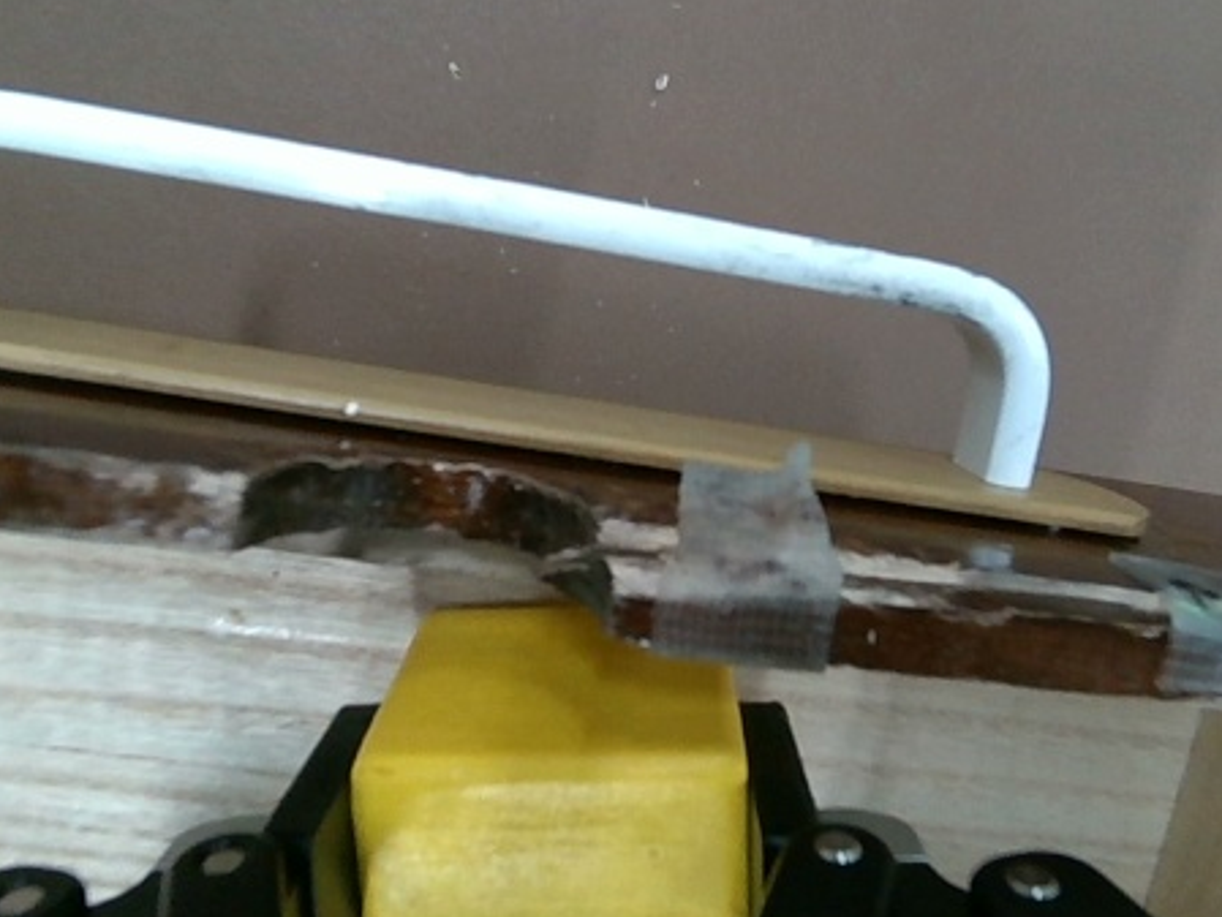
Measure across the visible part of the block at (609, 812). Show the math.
Actual span ~ 4.9 cm
Edge pixels: (352, 812), (755, 812)
Span in the image = 755 - 352 = 403 px
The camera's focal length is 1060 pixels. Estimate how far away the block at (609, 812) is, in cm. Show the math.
Depth = focal length * actual span / span in the image = 1060 * 4.9 / 403 = 12.9 cm
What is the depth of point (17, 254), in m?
0.267
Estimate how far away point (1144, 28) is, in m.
0.287
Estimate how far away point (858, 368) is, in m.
0.301
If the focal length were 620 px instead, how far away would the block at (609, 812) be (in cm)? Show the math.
Depth = focal length * actual span / span in the image = 620 * 4.9 / 403 = 7.5 cm
